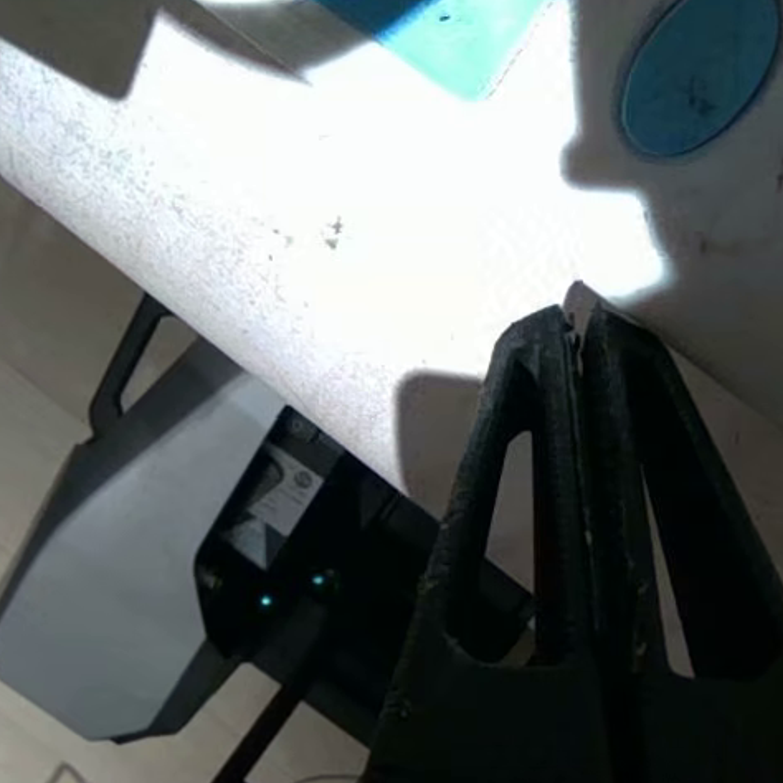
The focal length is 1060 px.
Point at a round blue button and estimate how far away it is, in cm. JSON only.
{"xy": [701, 65], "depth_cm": 11.3}
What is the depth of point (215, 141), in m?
0.16
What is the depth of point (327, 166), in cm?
15.6
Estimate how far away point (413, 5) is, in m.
0.12
